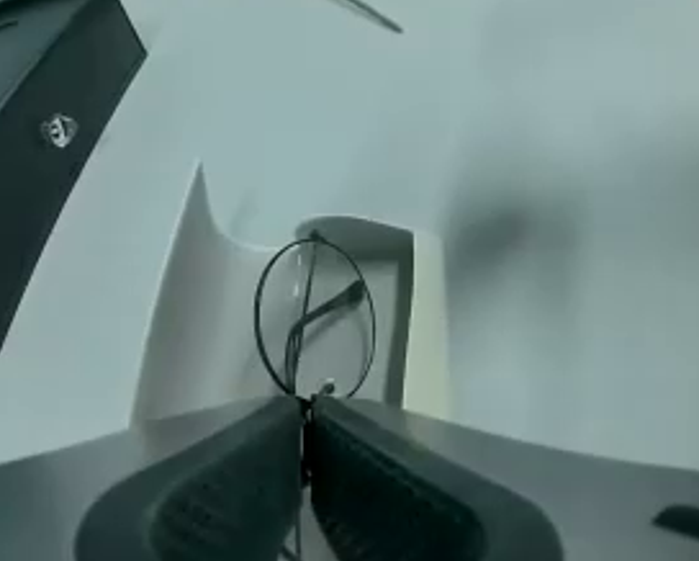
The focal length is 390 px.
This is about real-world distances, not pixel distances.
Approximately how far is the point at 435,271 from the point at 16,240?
216mm

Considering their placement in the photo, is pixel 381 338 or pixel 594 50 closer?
pixel 381 338

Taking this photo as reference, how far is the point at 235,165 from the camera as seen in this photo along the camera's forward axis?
20.5 cm

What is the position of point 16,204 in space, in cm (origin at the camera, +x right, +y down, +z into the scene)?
(-17.7, -3.5, 16.2)

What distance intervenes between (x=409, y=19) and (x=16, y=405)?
35.4 centimetres

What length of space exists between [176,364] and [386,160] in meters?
0.14

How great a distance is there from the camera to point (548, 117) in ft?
0.68

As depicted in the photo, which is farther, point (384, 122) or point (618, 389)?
point (384, 122)

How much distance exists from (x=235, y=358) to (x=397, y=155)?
0.429 feet

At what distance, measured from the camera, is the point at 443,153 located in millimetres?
200

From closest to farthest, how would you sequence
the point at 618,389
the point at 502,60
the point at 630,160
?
the point at 618,389
the point at 630,160
the point at 502,60

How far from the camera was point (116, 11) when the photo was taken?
0.21 m

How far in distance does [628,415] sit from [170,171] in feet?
0.83

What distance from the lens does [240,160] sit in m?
0.21

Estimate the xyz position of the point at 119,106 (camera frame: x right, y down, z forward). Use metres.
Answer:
(-0.167, -0.123, 0.234)

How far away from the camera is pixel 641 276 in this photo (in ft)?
0.54

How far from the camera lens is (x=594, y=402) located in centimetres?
14.4

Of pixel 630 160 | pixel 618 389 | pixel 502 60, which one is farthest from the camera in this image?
pixel 502 60

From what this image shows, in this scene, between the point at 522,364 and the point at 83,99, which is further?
the point at 83,99

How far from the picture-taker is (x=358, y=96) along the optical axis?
0.22m

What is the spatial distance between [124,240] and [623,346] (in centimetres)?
24.4

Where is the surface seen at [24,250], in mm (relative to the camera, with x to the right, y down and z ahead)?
(-178, -10, 173)

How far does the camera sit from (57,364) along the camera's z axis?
16.1cm
